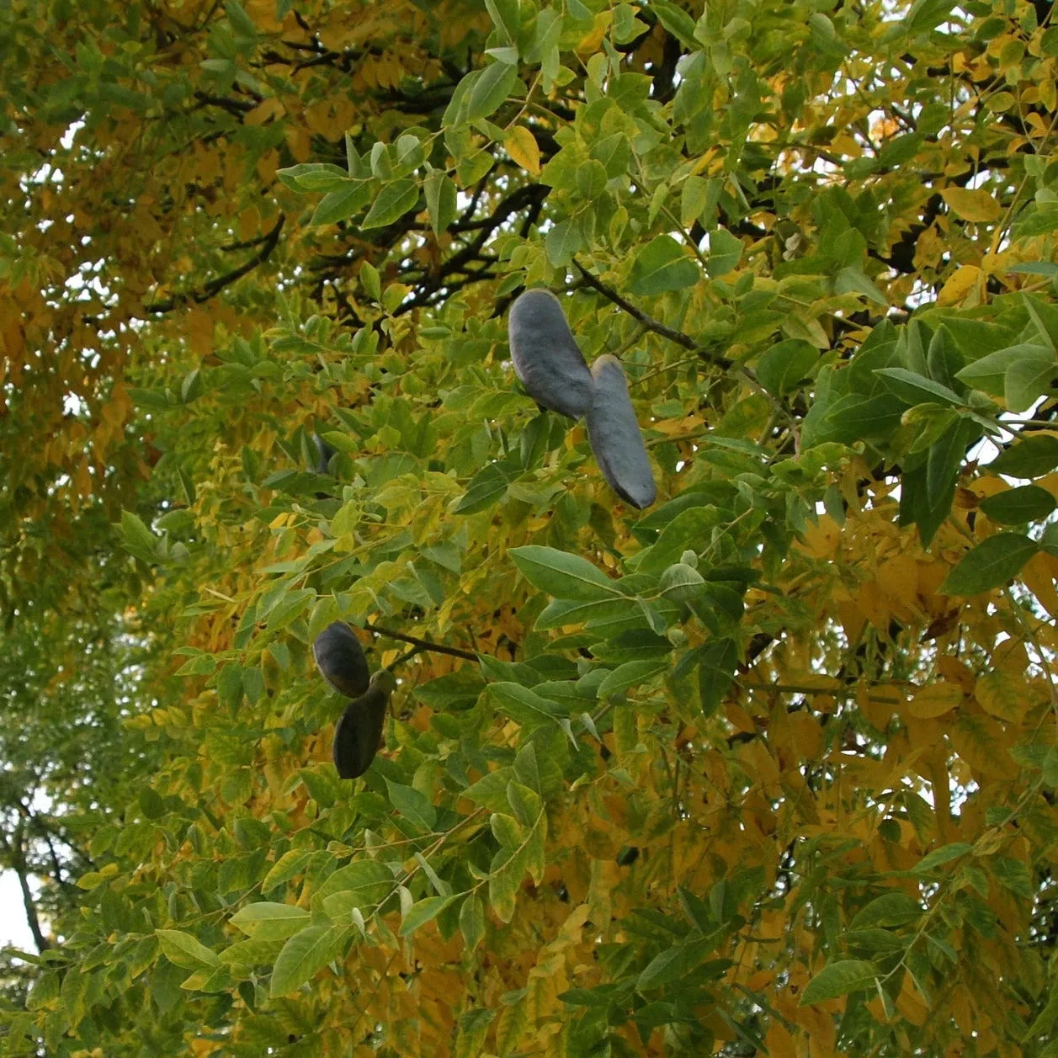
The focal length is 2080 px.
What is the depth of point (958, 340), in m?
1.28
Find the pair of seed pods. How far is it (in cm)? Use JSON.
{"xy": [580, 392], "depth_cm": 144.8}
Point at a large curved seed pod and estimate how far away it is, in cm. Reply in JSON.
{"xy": [618, 435], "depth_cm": 142.8}
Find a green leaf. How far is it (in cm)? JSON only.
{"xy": [563, 573], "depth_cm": 132.4}
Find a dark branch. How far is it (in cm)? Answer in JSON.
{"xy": [650, 320], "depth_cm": 161.1}
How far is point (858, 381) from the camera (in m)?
1.37
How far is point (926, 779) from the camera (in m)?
1.79
